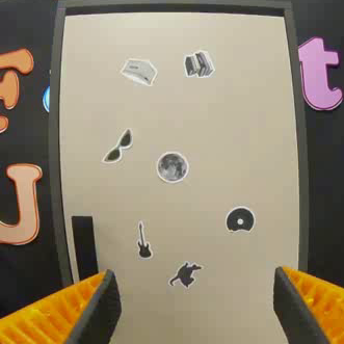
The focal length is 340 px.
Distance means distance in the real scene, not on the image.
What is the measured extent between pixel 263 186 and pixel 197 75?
19.7 centimetres

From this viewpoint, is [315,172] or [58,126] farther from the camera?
[315,172]

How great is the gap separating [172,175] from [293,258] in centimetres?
22.6

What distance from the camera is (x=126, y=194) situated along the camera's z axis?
450mm

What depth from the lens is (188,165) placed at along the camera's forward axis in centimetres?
45.1

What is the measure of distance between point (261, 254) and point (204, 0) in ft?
1.422

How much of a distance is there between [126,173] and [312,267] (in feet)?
2.866

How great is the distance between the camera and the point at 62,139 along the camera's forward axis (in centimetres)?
44.3

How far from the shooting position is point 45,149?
930mm

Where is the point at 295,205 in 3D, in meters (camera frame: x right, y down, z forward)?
(0.173, 0.057, 0.459)

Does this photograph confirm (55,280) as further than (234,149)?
Yes

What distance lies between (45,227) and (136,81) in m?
0.670

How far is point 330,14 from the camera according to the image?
100.0 cm

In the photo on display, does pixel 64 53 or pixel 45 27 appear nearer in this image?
pixel 64 53

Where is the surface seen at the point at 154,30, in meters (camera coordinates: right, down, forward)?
(-0.027, -0.226, 0.440)

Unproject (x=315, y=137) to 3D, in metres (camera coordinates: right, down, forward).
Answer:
(0.459, -0.118, 1.019)

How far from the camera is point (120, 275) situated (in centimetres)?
45.5

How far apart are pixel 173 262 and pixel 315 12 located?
107.1 centimetres

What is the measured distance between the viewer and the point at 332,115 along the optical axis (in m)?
1.017

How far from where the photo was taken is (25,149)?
93.3 centimetres

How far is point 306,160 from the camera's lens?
17.88 inches
